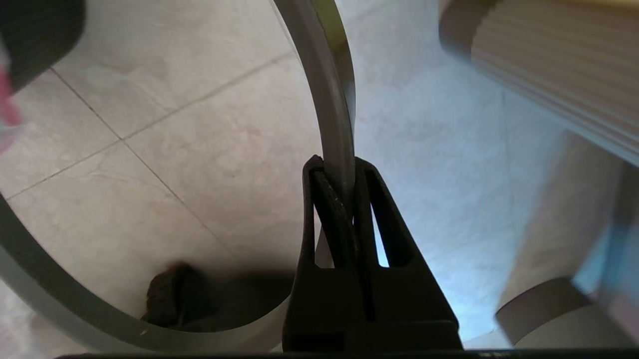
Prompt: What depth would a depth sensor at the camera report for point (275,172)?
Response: approximately 58.4cm

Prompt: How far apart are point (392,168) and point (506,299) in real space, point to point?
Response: approximately 71.1cm

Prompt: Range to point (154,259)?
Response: approximately 65.4cm

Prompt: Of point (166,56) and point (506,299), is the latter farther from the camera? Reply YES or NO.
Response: YES

